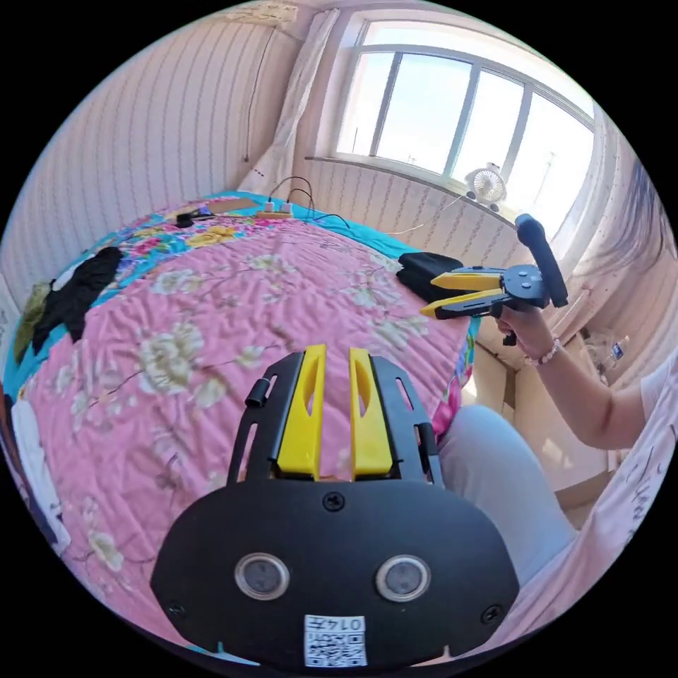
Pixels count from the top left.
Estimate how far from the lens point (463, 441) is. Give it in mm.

It's 296 mm away.

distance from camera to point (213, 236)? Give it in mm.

651 mm or so.

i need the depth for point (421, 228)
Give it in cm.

118.7 cm, roughly.

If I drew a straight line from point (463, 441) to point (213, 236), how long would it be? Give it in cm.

Straight line: 103.8 cm.

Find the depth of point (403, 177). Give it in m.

Its depth is about 1.031 m.

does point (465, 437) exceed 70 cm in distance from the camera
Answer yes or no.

no

